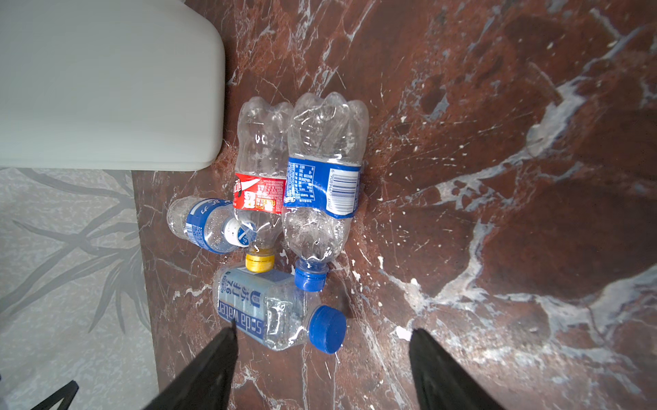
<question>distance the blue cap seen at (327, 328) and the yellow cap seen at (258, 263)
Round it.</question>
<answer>Approx. 9 centimetres.</answer>
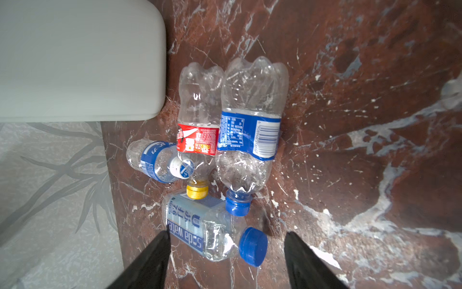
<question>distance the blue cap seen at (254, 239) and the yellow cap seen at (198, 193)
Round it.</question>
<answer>Approx. 9 centimetres.</answer>
